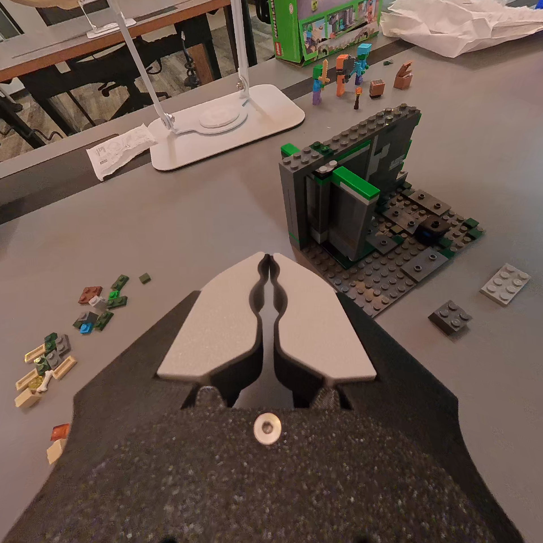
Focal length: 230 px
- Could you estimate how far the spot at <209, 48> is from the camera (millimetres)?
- 1451 millimetres
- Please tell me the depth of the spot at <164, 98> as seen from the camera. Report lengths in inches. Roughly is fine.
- 85 inches
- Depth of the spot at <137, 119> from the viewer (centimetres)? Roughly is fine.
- 41 centimetres
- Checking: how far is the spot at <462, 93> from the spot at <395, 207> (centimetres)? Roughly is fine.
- 25 centimetres
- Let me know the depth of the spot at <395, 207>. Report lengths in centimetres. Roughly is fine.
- 21 centimetres
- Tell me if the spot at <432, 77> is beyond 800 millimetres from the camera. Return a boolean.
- false
